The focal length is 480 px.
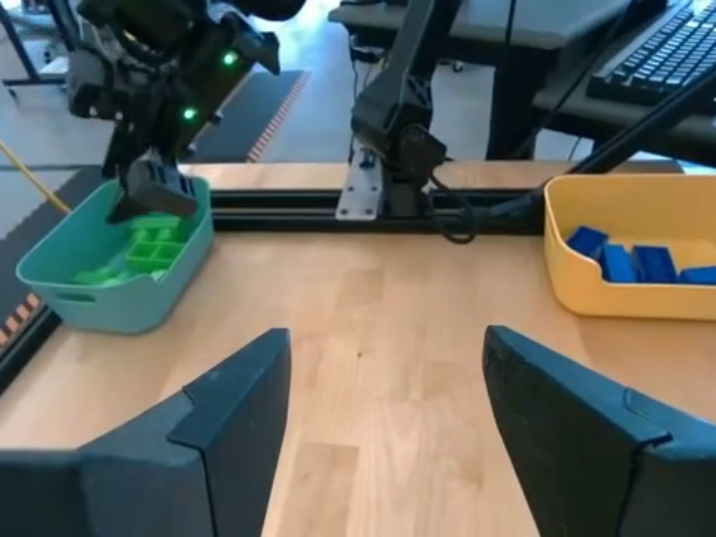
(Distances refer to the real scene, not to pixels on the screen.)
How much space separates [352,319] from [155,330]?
0.669 feet

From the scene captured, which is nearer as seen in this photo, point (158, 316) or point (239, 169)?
point (158, 316)

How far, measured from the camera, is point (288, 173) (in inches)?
27.71

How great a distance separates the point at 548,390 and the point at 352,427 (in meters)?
0.329

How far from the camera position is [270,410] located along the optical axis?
0.281 feet

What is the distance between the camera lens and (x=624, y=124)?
2.064ft

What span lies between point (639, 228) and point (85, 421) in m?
0.573

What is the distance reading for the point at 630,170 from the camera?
646mm

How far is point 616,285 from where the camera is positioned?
1.370 ft

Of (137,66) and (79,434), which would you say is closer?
(137,66)

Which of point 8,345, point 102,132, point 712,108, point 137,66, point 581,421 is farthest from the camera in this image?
point 102,132

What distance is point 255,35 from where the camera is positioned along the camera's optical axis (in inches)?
15.32

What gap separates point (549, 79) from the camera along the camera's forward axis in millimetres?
692

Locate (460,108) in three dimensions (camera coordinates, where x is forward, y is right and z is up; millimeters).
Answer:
(2819, 589, 929)

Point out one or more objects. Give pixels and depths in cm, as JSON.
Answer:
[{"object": "heaped blocks", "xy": [639, 261], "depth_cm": 47.7}]

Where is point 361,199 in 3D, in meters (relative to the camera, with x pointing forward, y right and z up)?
(0.607, 0.004, 0.087)

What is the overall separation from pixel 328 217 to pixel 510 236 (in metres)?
0.216

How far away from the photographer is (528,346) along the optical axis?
0.308ft
